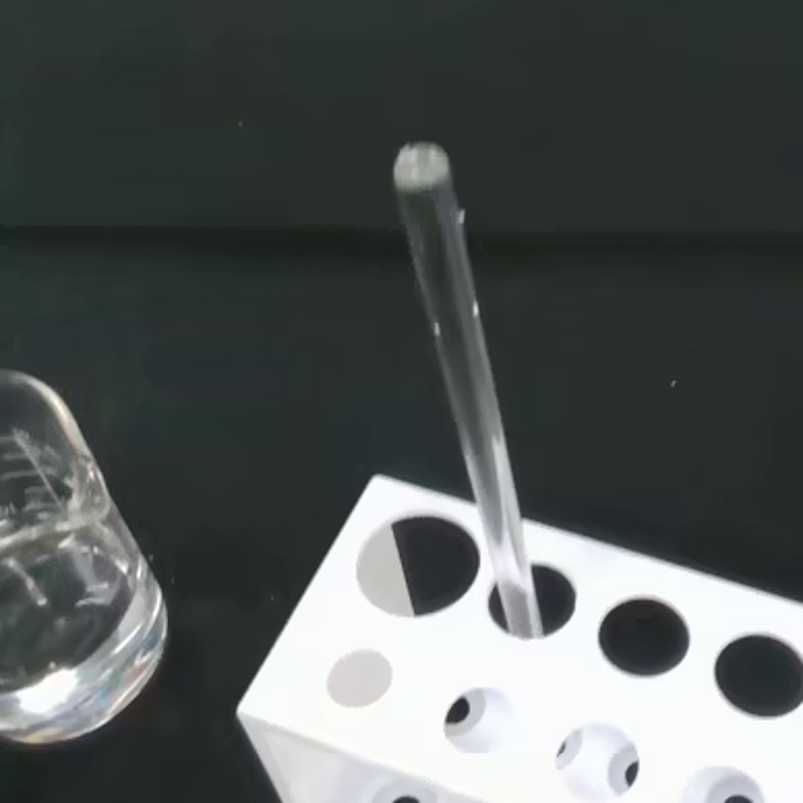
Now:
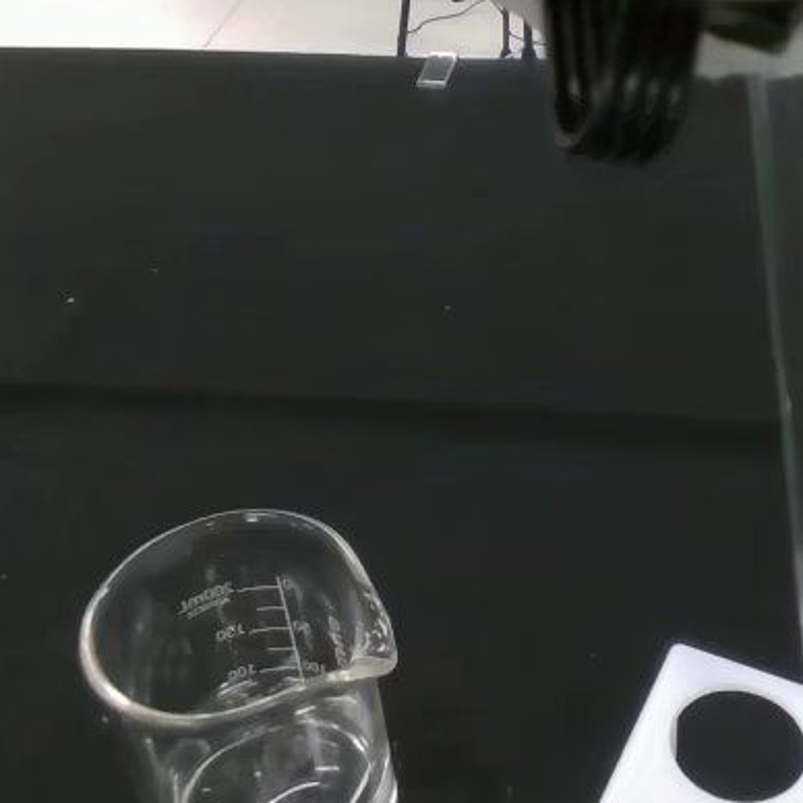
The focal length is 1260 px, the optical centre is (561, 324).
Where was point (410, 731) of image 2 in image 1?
[183, 549]
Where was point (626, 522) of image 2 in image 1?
[401, 339]
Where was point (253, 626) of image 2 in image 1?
[3, 472]
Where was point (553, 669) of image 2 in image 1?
[321, 483]
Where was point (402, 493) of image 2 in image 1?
[186, 320]
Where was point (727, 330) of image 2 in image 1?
[517, 137]
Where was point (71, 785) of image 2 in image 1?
out of view
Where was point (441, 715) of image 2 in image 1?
[213, 532]
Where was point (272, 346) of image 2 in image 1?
[60, 173]
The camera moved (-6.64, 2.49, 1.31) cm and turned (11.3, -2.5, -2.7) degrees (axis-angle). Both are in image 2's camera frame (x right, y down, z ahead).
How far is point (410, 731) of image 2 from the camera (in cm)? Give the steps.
Same point in image 1: (183, 549)
Lens distortion: small
Corrected for the turn = (183, 549) rotated by (-11.3, 2.5, 2.7) degrees = (207, 796)
Shift in x = 207 - 410 = -203 px
Pixels from centre = 207 - 561 = -354 px
Depth = (focal length * move right - pixels from centre * move ahead) / shift = (1260 * (-6.64) - (-354) * 1.31) / (-203) = (-8366.4 - (-463.74)) / (-203) = -7902.66 / (-203) = 38.9 cm
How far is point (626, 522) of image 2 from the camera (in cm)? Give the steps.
Same point in image 1: (401, 339)
Lens distortion: small
Corrected for the turn = (401, 339) rotated by (-11.3, 2.5, 2.7) degrees = (447, 584)
Shift in x = 447 - 626 = -179 px
Pixels from centre = 447 - 561 = -114 px
Depth = (focal length * move right - pixels from centre * move ahead) / shift = (1260 * (-6.64) - (-114) * 1.31) / (-179) = (-8366.4 - (-149.34)) / (-179) = -8217.06 / (-179) = 45.9 cm
